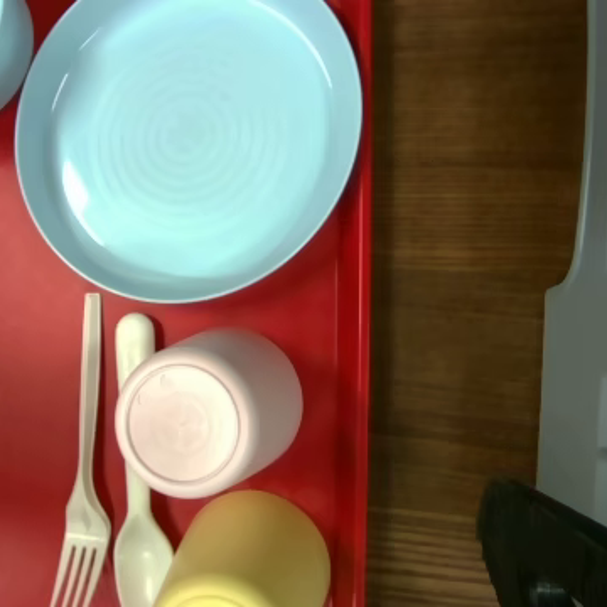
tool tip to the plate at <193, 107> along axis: 24 centimetres
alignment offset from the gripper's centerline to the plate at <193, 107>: 2 centimetres to the left and 4 centimetres up
